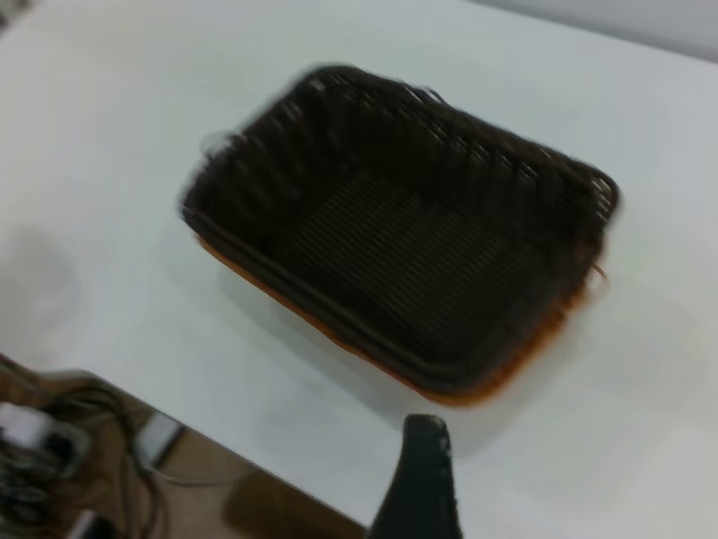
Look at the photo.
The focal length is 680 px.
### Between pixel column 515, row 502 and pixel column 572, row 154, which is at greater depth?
It would be pixel column 572, row 154.

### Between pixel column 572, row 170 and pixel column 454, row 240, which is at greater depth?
It would be pixel column 454, row 240.

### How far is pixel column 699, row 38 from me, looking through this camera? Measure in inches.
27.5 inches.

